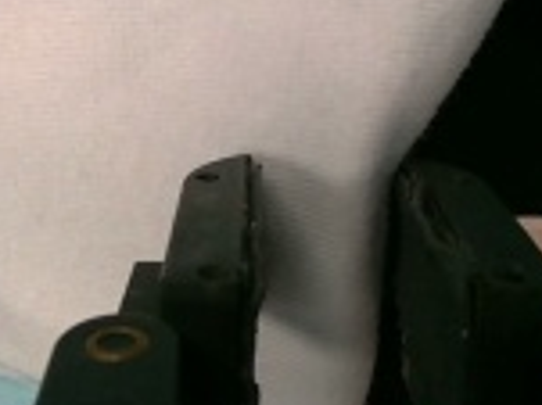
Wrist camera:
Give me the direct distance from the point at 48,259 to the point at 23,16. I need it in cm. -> about 3.6 cm
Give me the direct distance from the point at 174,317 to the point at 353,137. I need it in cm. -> about 2.9 cm
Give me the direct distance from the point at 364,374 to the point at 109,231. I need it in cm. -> about 3.7 cm
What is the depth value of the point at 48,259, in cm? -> about 10.9 cm
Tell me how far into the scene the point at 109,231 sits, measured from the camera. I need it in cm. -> about 10.1 cm
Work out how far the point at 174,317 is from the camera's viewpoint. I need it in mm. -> about 70 mm
